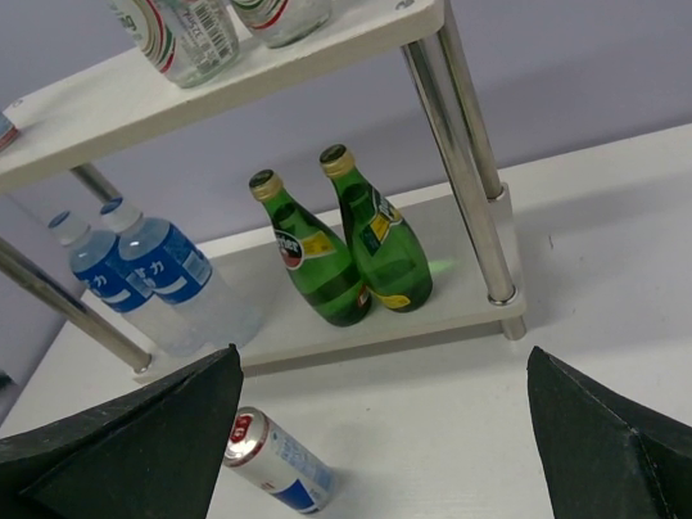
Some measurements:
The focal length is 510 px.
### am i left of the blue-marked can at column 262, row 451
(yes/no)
no

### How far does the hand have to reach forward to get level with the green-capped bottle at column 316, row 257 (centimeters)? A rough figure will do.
around 26 centimeters

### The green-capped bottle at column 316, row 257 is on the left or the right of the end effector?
left

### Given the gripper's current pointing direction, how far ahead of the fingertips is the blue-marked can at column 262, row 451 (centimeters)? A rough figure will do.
around 9 centimeters

